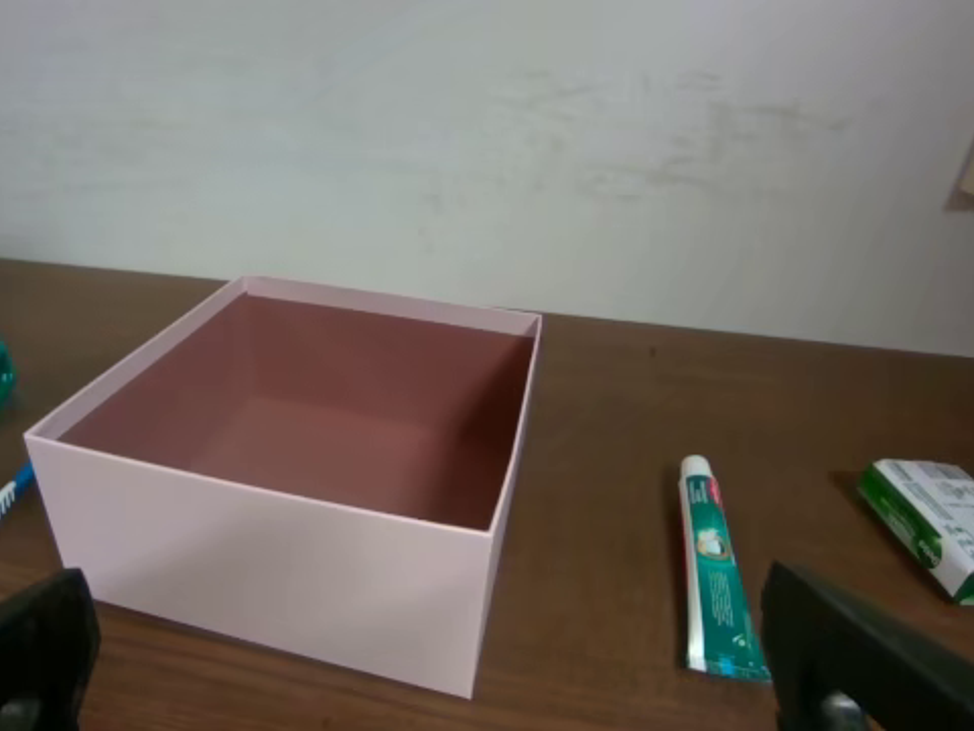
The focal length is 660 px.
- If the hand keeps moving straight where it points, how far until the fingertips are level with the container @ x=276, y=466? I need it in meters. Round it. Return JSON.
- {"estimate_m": 0.27}
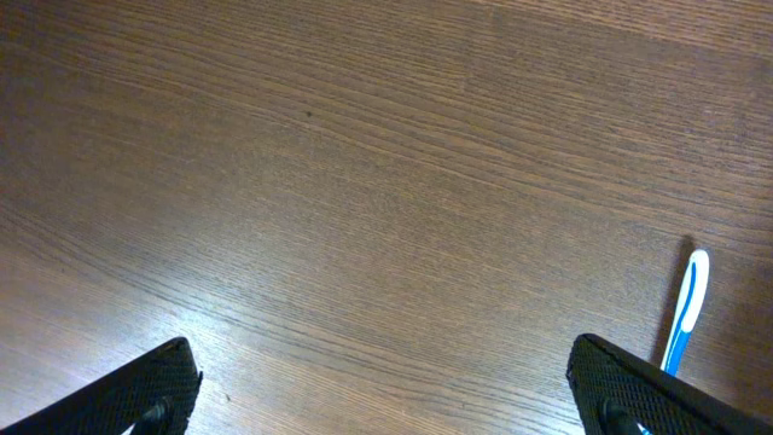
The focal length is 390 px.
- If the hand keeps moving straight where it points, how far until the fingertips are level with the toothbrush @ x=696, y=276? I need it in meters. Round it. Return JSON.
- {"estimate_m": 0.12}
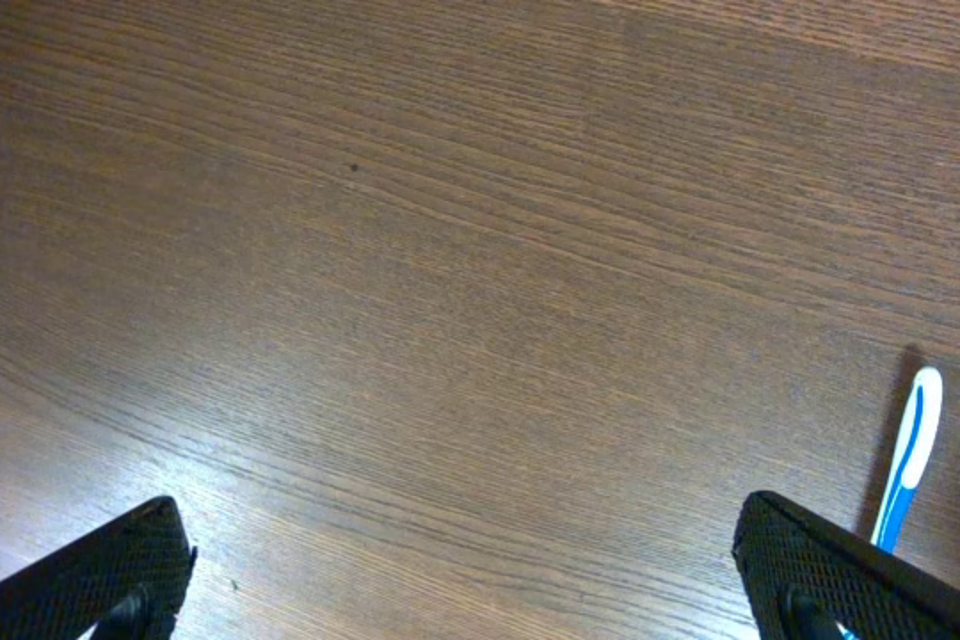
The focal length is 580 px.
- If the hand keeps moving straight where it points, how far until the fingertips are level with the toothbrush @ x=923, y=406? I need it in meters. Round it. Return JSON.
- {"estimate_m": 0.12}
